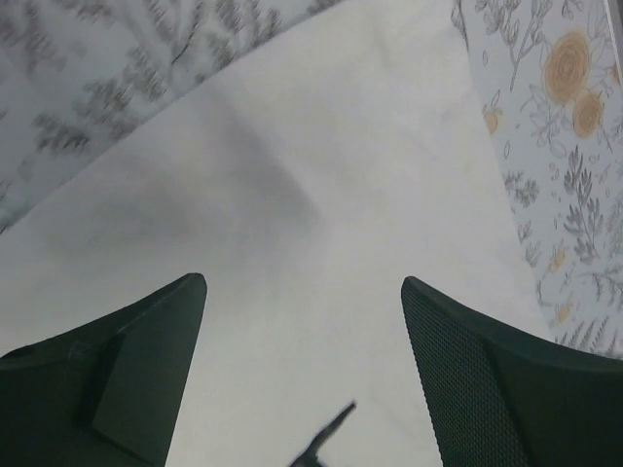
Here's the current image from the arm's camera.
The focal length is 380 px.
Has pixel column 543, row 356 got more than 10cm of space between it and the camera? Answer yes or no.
no
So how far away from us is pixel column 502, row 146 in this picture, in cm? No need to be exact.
23cm
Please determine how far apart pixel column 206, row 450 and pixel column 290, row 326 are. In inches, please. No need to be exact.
3in
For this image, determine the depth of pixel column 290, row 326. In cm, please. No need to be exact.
21cm
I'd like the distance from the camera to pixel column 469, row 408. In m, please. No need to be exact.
0.09m
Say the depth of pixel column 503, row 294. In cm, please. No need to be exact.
27cm
